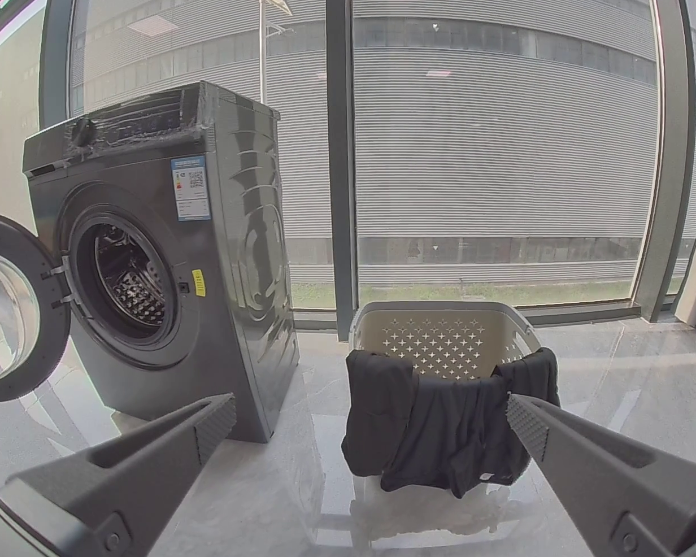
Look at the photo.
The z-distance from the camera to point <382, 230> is 113.0 cm.
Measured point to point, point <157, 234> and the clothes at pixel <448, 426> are 64.0 cm apart.
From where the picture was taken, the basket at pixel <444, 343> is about 72.8 cm away.
